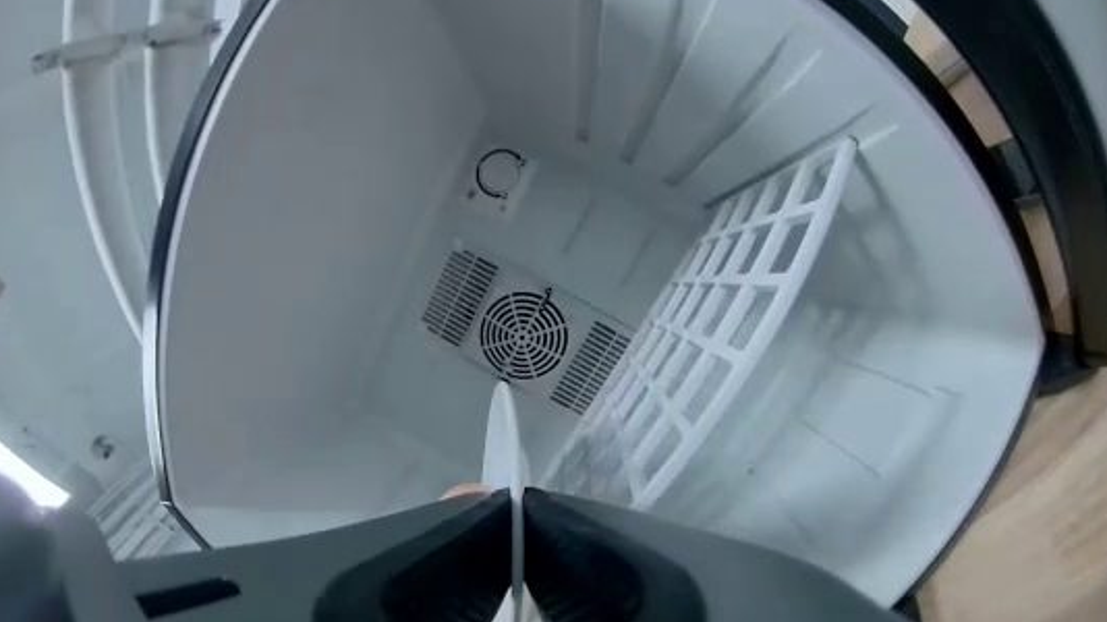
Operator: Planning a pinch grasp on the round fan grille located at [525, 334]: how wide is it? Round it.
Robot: ~8 cm
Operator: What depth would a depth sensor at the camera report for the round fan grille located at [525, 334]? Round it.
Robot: ~28 cm
